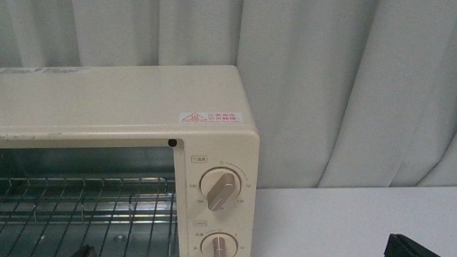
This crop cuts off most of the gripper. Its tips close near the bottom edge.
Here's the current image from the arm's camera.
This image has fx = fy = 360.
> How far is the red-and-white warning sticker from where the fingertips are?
Roughly 22.5 cm.
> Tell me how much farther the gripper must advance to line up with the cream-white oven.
30.3 cm from the fingertips.
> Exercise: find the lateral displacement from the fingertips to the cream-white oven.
Just about 23.8 cm left.
